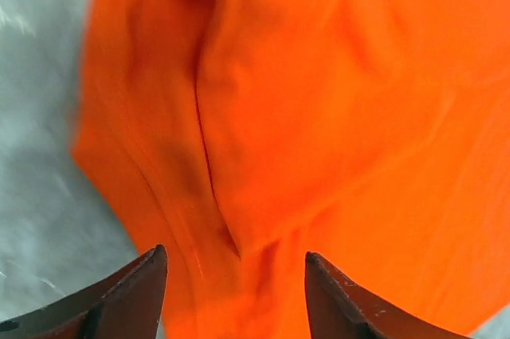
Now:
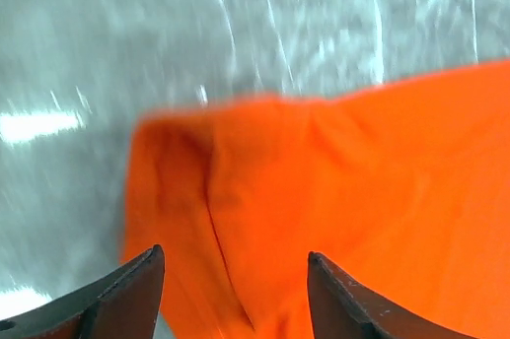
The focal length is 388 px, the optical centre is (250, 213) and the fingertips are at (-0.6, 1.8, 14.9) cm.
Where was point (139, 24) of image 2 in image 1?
out of view
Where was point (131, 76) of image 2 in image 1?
out of view
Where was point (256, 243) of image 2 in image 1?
[251, 149]
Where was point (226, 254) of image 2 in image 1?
[211, 156]
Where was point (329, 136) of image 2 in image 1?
[357, 23]
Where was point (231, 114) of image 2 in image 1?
out of view
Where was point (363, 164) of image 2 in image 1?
[388, 66]
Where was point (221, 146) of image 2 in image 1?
[223, 6]
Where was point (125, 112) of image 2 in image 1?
out of view
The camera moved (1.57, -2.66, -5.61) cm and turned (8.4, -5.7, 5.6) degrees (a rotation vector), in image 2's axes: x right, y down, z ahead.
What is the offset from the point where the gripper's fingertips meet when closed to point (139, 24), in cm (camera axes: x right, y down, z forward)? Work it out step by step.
Match in image 1: out of view, so can't triangulate
Depth by eye ≈ 22.1 cm
Right of the camera ≈ -6.4 cm
Down from the camera ≈ -10.9 cm
Offset = (right, down, depth) - fingertips = (-6.4, -10.9, 22.1) - (-0.6, 1.8, 14.9) = (-5.8, -12.7, 7.2) cm
Between the fingers? no
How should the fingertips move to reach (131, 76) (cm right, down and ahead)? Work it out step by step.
Match in image 1: out of view, so can't triangulate
Depth by eye ≈ 22.3 cm
Right of the camera = (x - centre x) · depth / focal length = (131 - 250) · 22.3 / 388 = -6.8 cm
Down from the camera = (y - centre y) · depth / focal length = (76 - 213) · 22.3 / 388 = -7.9 cm
Offset = (right, down, depth) - fingertips = (-6.8, -7.9, 22.3) - (-0.6, 1.8, 14.9) = (-6.2, -9.7, 7.4) cm
Between the fingers? no
